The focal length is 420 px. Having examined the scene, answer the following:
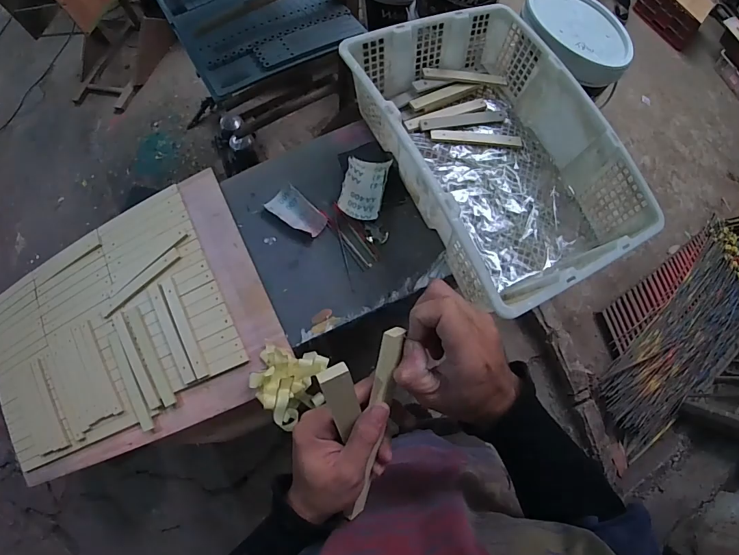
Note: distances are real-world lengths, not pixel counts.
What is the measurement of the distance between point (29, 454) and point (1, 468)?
1514 millimetres

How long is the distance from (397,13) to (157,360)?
5.462ft

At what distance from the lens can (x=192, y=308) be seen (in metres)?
0.64

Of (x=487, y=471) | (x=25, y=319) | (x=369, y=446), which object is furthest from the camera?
(x=25, y=319)

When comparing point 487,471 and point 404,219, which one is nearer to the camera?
point 487,471

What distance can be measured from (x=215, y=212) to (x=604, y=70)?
101.6 centimetres

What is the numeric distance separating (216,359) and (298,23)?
0.82 m

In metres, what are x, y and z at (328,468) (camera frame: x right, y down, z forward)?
(-0.026, 0.136, 0.278)

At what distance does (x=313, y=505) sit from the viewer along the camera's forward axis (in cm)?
28.3

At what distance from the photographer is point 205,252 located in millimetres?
664

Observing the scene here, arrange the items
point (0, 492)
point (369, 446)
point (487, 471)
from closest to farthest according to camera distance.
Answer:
1. point (369, 446)
2. point (487, 471)
3. point (0, 492)

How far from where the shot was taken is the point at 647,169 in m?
1.71

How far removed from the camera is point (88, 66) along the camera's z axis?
1882 millimetres

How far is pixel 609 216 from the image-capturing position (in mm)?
659

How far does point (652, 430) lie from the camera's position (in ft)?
4.34

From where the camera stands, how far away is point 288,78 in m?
1.67

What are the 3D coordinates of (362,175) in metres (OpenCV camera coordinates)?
(-0.009, -0.173, 0.701)

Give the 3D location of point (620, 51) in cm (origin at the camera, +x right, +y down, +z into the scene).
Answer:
(71.6, -60.7, 87.5)

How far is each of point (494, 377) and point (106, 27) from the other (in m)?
2.78

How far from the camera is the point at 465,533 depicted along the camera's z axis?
27.1 cm

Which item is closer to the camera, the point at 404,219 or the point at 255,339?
the point at 255,339

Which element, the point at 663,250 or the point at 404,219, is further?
the point at 663,250

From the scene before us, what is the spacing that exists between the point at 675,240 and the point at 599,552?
191.8 centimetres
